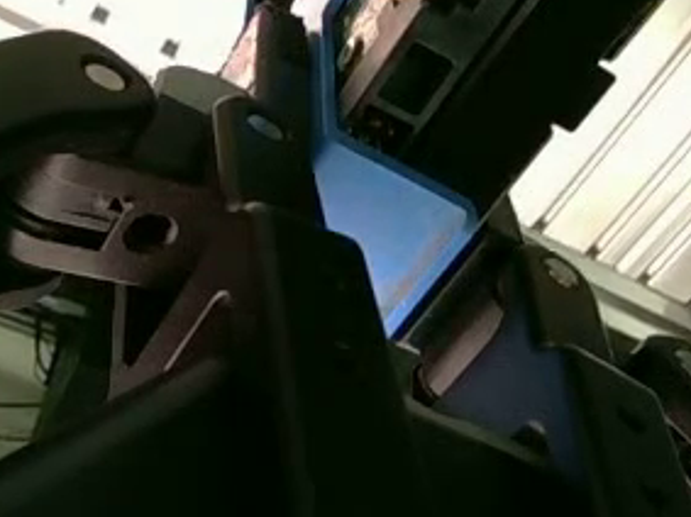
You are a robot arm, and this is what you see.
From where this photo was taken, how far away is pixel <575, 79>, in cm?
=> 13.3 cm
From where this photo was taken, how far away is pixel <614, 218>, in cm?
=> 57.3 cm
From where this photo was taken, how far away is pixel <57, 371>, in cm?
=> 138.7 cm
From where this photo was taken, how far away is pixel <264, 13>, in cm?
=> 16.3 cm
From where this photo was taken, how far away is pixel <496, 113>, in cm?
=> 13.6 cm
From where this photo was taken, how far away is pixel <179, 515>, in cm?
=> 7.3 cm
Pixel <57, 440> — depth, in cm?
=> 7.4 cm
Length of the straight line joining pixel <614, 218> and pixel <57, 371>, in cm?
=> 101.2 cm
